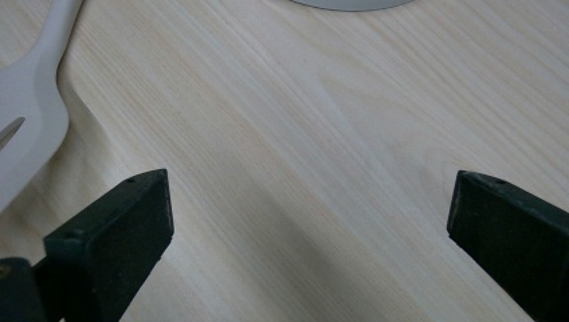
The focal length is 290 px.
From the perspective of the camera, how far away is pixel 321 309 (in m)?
0.149

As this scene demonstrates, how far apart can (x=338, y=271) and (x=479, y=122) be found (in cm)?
12.5

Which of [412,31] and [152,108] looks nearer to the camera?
[152,108]

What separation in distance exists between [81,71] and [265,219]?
5.44 inches

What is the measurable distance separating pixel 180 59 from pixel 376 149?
128 mm

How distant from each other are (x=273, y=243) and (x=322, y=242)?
0.027 meters

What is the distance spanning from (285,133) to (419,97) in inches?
3.41

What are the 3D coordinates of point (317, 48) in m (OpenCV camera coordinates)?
(0.021, -0.070, 0.182)

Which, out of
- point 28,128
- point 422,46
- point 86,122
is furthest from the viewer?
point 422,46

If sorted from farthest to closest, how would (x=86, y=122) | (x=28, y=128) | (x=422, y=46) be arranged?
(x=422, y=46) > (x=86, y=122) > (x=28, y=128)

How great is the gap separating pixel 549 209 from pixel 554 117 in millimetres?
160

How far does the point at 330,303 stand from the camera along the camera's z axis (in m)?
0.150

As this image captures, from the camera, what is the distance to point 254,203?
0.159 m

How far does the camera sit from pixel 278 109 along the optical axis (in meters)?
0.172

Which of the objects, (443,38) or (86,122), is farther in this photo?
(443,38)

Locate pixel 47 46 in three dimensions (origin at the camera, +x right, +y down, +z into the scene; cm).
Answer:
(-13.5, -6.6, 16.6)

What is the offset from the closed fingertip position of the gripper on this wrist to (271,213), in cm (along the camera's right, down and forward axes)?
(-1.5, 2.2, 4.6)

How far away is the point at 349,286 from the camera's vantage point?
152 mm

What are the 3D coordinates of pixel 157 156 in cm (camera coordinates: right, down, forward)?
(-7.0, -0.2, 16.2)

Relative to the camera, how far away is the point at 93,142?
0.161 meters

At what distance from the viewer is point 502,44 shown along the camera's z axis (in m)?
0.192

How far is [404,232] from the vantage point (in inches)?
6.31

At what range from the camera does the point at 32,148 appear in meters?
0.132

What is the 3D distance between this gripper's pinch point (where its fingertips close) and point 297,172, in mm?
52

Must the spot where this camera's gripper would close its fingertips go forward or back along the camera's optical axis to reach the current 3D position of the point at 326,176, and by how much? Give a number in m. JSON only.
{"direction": "forward", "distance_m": 0.052}

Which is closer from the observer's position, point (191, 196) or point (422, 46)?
point (191, 196)

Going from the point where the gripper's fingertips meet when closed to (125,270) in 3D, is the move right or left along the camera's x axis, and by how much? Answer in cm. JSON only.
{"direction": "left", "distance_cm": 4.5}
